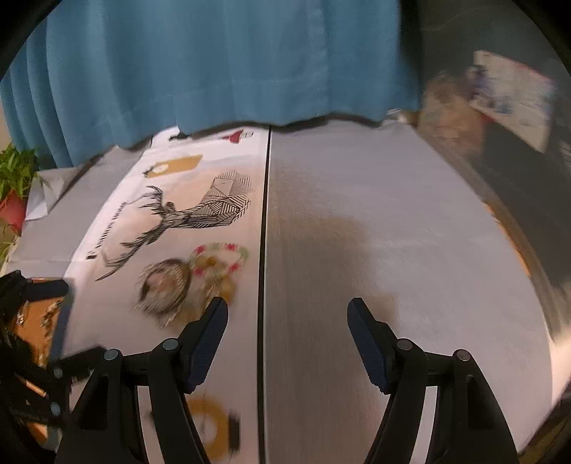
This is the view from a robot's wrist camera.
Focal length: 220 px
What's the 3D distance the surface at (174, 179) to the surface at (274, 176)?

6.8 inches

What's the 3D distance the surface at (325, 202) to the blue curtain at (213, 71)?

13.6 inches

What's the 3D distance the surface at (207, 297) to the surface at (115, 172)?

17.8 inches

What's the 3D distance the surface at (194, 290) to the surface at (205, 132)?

16.6 inches

